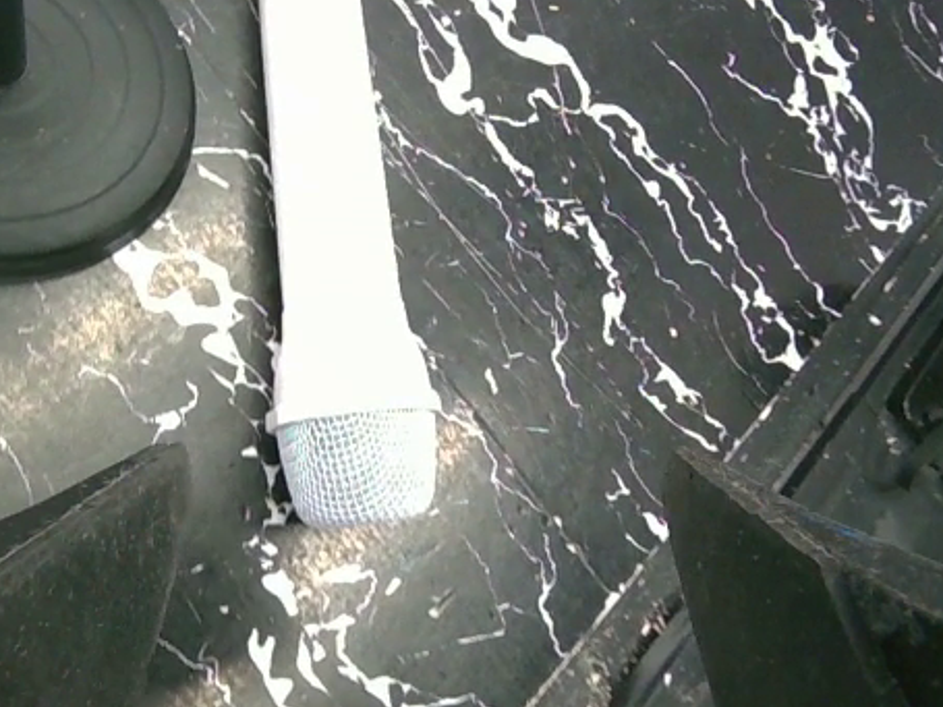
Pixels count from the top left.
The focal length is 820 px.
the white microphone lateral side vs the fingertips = left
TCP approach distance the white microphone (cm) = 4.6
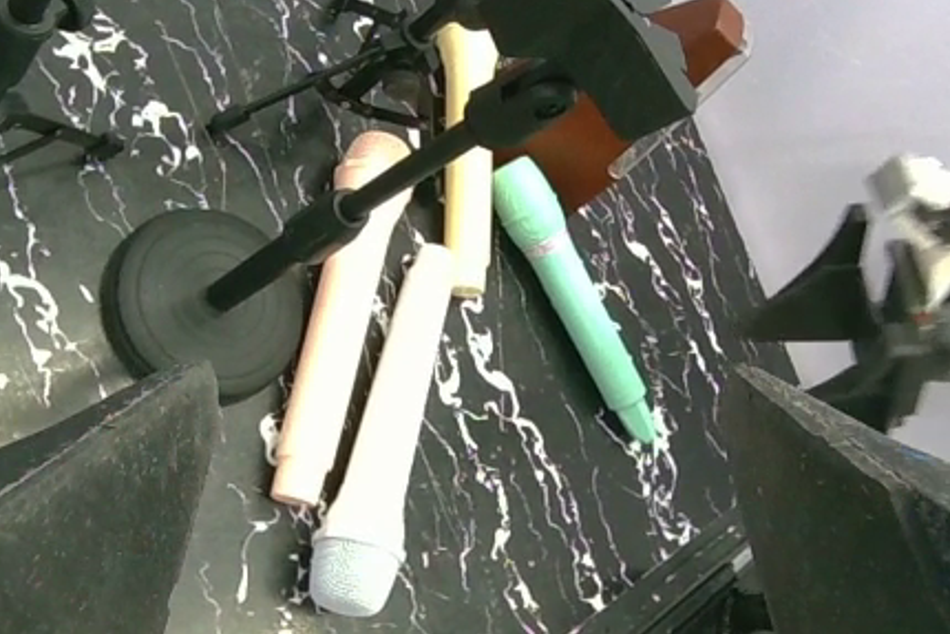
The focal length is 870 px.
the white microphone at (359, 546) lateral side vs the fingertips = left
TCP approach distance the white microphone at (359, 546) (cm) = 9.6
